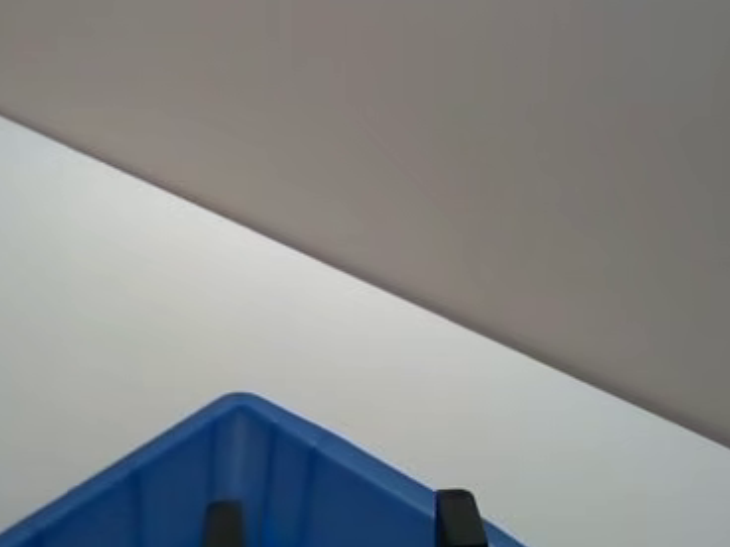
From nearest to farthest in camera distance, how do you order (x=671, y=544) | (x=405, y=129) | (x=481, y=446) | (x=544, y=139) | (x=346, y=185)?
(x=671, y=544) < (x=481, y=446) < (x=544, y=139) < (x=405, y=129) < (x=346, y=185)

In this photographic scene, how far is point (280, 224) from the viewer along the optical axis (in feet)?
2.151

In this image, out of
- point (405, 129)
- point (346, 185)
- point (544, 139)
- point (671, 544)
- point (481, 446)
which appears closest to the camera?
point (671, 544)

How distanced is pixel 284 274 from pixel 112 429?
0.212 meters

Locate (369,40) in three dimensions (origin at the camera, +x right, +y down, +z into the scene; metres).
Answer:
(0.003, -0.161, 0.556)

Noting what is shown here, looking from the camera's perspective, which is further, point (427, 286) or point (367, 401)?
point (427, 286)

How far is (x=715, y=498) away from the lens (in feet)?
1.477

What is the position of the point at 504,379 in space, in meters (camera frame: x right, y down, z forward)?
(0.092, 0.071, 0.524)

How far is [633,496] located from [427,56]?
30.7cm

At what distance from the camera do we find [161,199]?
0.693 metres

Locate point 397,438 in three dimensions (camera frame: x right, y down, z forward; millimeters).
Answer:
(19, 98, 458)

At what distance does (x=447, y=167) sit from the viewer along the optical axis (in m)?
0.554

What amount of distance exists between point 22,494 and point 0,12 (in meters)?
0.576

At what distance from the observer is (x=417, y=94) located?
54.9 centimetres

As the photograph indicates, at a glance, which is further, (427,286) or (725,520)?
(427,286)

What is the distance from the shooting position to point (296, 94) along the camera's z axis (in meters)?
0.606

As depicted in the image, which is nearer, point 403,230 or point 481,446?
point 481,446

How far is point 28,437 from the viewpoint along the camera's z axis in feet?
1.367

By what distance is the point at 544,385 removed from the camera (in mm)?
523

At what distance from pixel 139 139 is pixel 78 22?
0.120 m

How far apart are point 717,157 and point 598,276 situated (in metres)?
0.102

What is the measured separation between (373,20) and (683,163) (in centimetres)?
22.5

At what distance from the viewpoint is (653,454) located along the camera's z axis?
1.562ft
